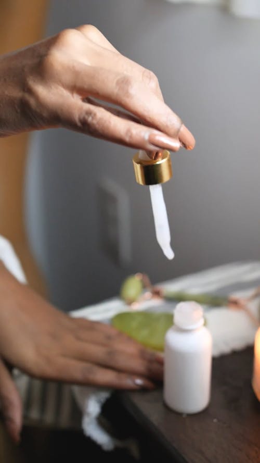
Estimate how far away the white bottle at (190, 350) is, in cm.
55.6
